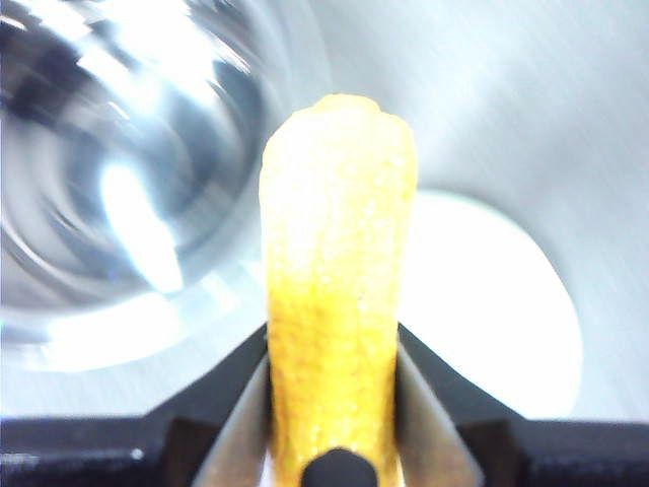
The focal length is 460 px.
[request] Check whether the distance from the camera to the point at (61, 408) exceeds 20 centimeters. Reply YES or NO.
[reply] YES
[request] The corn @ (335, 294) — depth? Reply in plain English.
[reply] The corn @ (335, 294) sits about 9.6 centimeters away.
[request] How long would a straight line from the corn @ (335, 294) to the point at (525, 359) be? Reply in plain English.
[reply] I'd say 29.4 centimeters.
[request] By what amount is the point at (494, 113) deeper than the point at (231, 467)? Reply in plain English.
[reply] Roughly 26.2 centimeters.
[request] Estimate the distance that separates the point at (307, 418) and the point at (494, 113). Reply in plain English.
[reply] Roughly 31.4 centimeters.
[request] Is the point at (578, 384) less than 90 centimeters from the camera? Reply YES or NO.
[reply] YES
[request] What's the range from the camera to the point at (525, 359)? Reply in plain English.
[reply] The depth is 34.1 centimeters.
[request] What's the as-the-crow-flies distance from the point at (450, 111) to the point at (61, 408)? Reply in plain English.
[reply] Roughly 37.1 centimeters.
